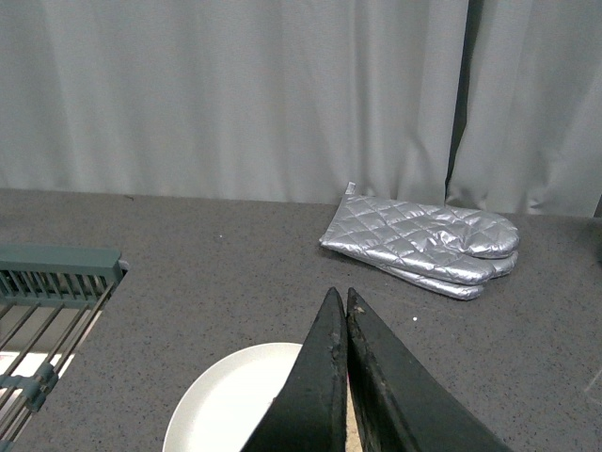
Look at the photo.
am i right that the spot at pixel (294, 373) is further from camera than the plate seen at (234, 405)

No.

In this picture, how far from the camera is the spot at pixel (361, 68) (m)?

Roughly 0.540 m from the viewpoint.

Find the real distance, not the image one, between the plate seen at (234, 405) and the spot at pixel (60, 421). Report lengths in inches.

Best guess: 6.1 in.

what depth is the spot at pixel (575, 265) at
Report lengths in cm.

About 54.1 cm from the camera.

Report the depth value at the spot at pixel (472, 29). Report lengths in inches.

The spot at pixel (472, 29) sits about 19.8 in away.

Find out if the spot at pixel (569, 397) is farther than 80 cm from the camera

No.

